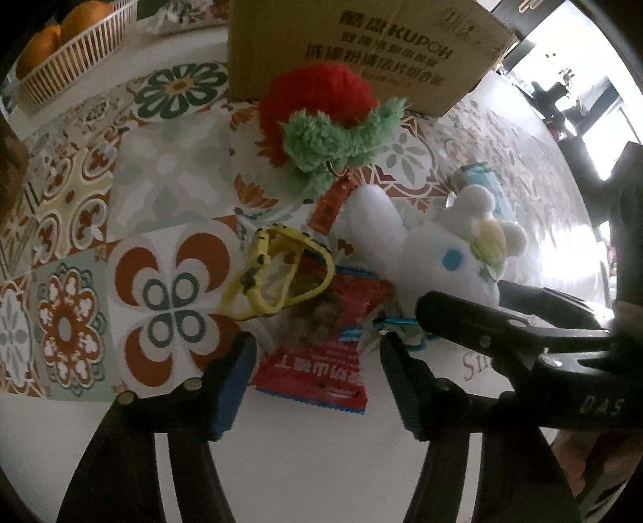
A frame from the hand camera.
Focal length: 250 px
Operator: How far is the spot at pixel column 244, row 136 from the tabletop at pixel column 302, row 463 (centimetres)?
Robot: About 22.5 centimetres.
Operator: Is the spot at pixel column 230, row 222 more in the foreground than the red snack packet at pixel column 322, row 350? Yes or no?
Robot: no
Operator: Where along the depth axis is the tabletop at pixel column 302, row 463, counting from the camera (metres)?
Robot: The depth is 0.121 metres.
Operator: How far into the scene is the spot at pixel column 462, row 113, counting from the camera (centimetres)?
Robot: Close to 24.9 centimetres.
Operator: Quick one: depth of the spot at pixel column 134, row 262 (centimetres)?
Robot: Close to 12.0 centimetres.
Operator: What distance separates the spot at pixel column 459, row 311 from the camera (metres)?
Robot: Its depth is about 0.087 metres.
